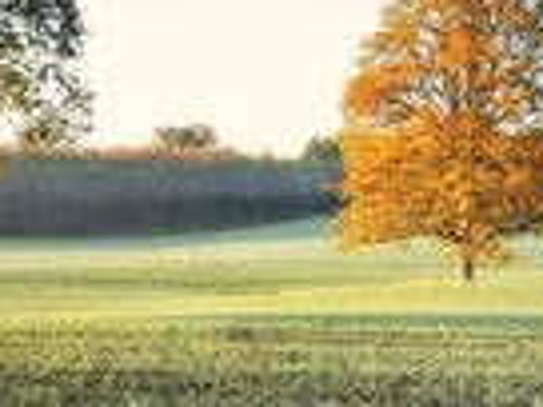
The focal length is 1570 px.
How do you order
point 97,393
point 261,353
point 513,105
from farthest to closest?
point 513,105 → point 261,353 → point 97,393

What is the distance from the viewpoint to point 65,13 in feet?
81.5

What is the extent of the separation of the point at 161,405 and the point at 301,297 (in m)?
24.7

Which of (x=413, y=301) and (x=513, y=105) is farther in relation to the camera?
(x=513, y=105)

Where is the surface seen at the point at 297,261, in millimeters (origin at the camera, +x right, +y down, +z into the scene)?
(1098, 2277, 62782)

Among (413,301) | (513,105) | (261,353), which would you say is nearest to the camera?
(261,353)

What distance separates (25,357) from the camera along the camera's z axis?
632 inches

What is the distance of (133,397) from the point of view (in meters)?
12.7

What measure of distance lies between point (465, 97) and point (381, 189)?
3199 mm

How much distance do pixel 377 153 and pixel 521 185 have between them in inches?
147

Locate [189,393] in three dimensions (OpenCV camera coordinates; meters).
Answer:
(-0.62, 1.52, 13.00)

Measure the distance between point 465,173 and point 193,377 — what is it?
85.3 ft

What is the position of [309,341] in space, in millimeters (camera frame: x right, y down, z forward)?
(487, 1681, 19480)

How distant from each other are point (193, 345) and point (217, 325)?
432cm

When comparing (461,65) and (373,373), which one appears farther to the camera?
(461,65)

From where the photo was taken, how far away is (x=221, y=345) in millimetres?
18325

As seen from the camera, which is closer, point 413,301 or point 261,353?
point 261,353

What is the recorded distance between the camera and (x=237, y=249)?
7374 cm

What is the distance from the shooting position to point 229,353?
17121mm

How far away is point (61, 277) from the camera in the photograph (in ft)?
165

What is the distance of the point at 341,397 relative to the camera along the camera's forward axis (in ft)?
42.5

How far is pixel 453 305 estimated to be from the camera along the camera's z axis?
3010 cm

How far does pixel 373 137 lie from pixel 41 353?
24.5 meters
